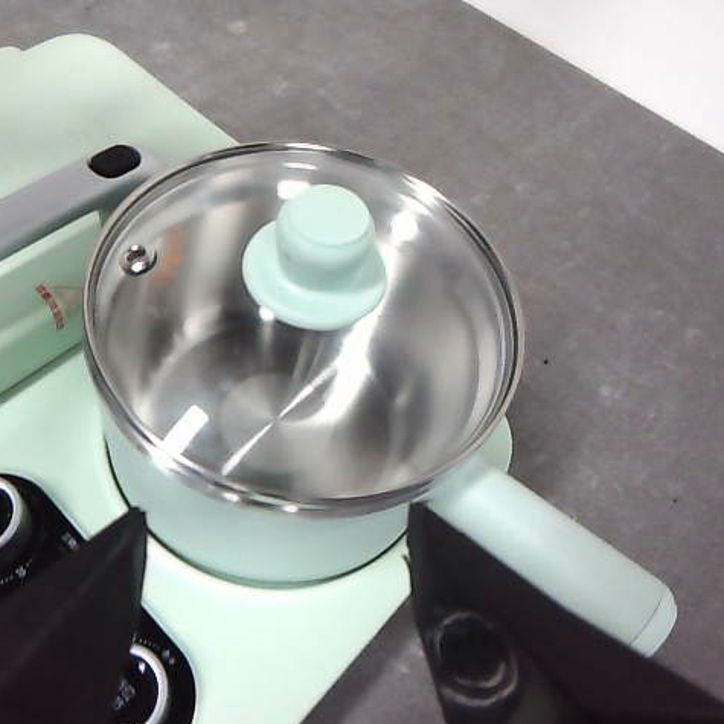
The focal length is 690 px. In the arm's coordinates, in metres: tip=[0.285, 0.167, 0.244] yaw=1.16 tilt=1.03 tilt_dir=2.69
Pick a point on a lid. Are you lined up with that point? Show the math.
Lid: pixel (302, 305)
Where the gripper would land, going straight down: (240, 719)
Gap right in the image ≈ 0.011 m
Gap up in the image ≈ 0.099 m
Image right, in the arm's axes = (cos(yaw), sin(yaw)) = (cos(1.16), sin(1.16)) = (0.399, 0.917)
Image up, in the arm's axes = (-sin(yaw), cos(yaw)) = (-0.917, 0.399)
Move = gap right * image right + gap up * image up = 0.011 * (0.399, 0.917) + 0.099 * (-0.917, 0.399) = (-0.086, 0.050) m
Target = tip + move = (0.285, 0.167) + (-0.086, 0.050) = (0.199, 0.217) m
Length of the move = sqrt((-0.086)^2 + 0.050^2) = 0.099 m
Lined up (within 0.02 m)? 0.099 >= 0.02, so no
